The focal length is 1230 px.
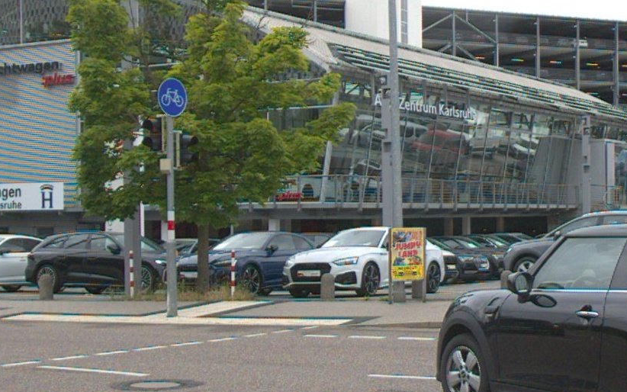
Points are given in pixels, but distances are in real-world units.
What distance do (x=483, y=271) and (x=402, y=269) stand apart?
2046 cm

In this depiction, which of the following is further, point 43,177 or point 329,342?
point 43,177

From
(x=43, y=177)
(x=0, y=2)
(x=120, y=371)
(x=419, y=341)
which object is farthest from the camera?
(x=0, y=2)

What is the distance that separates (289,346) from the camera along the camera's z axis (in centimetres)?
1533

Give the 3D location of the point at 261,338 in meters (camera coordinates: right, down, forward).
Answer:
(-0.69, 1.81, 16.54)

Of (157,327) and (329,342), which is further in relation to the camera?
(157,327)

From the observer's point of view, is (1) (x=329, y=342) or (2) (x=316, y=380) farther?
(1) (x=329, y=342)

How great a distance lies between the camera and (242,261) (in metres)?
25.8

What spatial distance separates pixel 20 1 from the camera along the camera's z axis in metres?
51.3

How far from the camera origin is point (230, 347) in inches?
601

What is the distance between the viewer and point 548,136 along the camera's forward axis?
197 ft

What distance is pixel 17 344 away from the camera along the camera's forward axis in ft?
53.6

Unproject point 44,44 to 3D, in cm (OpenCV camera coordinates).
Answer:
(-1079, -581, 5077)

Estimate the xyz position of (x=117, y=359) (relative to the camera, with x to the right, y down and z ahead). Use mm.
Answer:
(-2182, 1743, 13977)

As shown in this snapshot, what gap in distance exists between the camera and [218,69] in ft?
74.1

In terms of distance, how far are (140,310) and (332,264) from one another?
13.8 feet

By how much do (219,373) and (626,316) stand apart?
222 inches

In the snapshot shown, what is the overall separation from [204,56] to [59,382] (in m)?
12.8

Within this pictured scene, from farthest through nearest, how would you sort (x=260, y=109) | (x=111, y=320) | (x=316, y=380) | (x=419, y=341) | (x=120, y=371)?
(x=260, y=109) → (x=111, y=320) → (x=419, y=341) → (x=120, y=371) → (x=316, y=380)

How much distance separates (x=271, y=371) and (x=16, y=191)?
39.2m

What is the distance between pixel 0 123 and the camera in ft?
171

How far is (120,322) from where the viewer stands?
20.0 meters

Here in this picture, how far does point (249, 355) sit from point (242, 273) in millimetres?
11440
